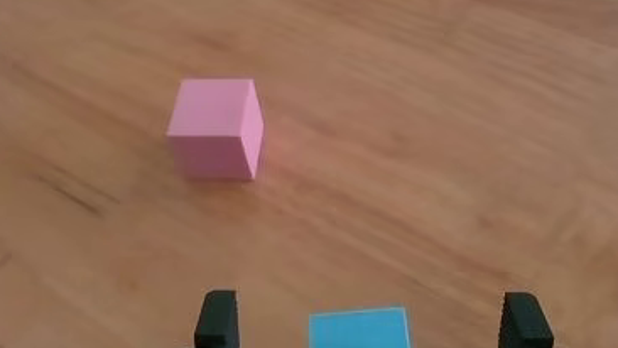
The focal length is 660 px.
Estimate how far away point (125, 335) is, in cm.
23.9
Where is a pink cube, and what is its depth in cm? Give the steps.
Location: (218, 127)
Endpoints: (215, 80), (215, 178)
Size in pixels = 178 - 80 = 98 px
Real size ≈ 4.0 cm
Depth = focal length * real size / size in pixels = 660 * 4.0 / 98 = 26.9 cm
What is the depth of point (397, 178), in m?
0.273
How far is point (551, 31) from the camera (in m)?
0.318
